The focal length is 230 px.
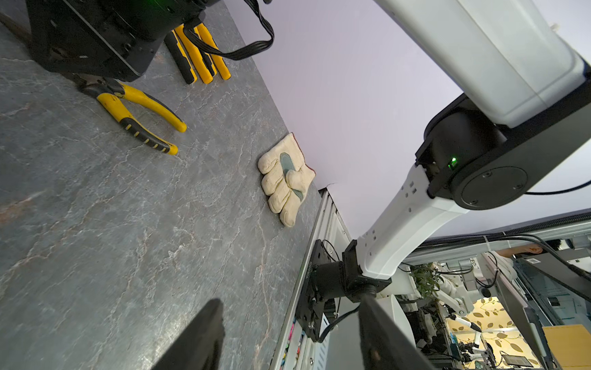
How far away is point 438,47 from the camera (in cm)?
15.9

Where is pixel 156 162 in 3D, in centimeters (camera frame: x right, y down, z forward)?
(-15.9, -2.5, 25.7)

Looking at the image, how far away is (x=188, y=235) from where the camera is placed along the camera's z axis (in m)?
0.26

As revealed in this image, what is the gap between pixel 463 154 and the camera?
206mm

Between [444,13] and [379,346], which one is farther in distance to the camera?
[444,13]

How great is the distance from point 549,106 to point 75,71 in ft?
1.21

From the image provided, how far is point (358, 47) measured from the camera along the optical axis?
535mm

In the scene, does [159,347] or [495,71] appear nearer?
[495,71]

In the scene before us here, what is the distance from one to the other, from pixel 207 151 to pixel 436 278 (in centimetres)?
82.7

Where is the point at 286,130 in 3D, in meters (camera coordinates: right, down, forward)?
(-0.025, -0.138, 0.619)

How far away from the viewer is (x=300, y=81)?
593 millimetres

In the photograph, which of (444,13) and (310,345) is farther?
(310,345)

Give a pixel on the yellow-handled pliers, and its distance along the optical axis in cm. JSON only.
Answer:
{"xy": [114, 109], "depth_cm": 22.5}

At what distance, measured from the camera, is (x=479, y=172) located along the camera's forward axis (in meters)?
0.20

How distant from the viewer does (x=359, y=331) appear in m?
0.08

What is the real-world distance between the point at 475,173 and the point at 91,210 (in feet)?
1.07

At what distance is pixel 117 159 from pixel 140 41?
11.0cm

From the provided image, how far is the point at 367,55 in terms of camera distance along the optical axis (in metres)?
0.54
